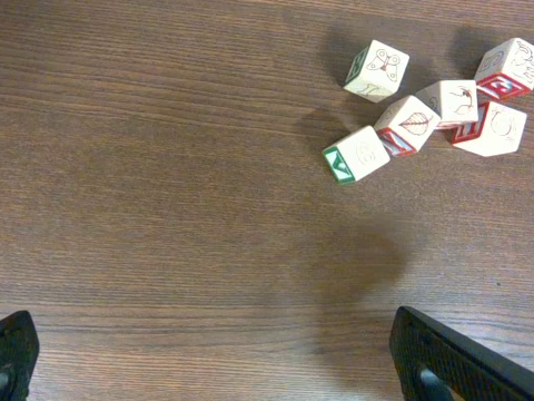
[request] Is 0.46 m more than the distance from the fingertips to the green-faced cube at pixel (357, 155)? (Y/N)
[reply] Y
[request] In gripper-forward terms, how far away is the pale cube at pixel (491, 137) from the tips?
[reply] 0.188 m from the fingertips.
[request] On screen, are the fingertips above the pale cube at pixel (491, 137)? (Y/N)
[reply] N.
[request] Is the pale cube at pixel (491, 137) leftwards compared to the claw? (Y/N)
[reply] N
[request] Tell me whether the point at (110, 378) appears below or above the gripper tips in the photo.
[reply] In the photo, the point at (110, 378) is below the gripper tips.
